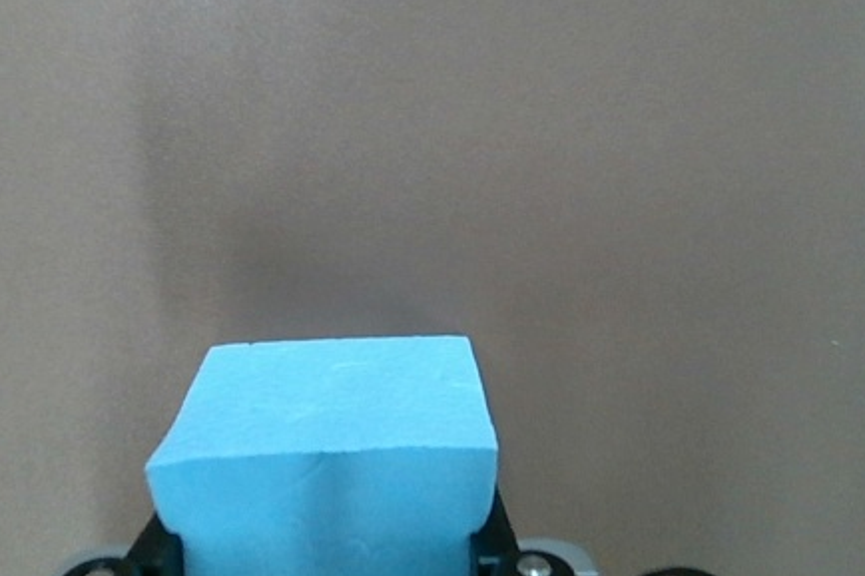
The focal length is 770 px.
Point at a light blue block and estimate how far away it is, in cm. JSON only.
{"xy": [323, 473], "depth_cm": 12.2}
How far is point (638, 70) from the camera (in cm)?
17.4
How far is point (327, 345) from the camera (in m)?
0.172
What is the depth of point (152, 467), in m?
0.121
